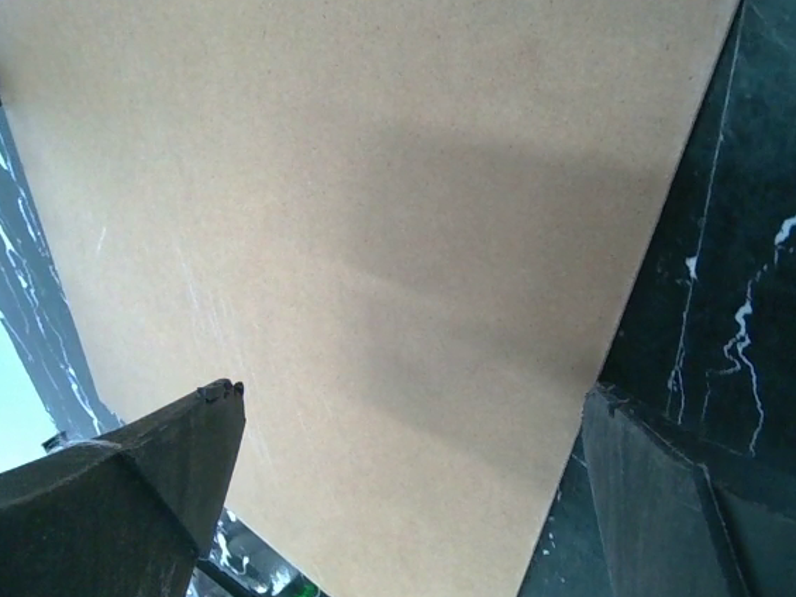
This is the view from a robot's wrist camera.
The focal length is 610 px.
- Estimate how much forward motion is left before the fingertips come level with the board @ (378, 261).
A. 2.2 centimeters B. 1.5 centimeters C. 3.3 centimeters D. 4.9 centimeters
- D.
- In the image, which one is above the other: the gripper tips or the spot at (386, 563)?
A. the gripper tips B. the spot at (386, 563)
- A.
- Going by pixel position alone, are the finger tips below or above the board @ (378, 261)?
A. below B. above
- A.
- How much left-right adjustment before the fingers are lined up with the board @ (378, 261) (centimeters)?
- left by 1.0 centimeters
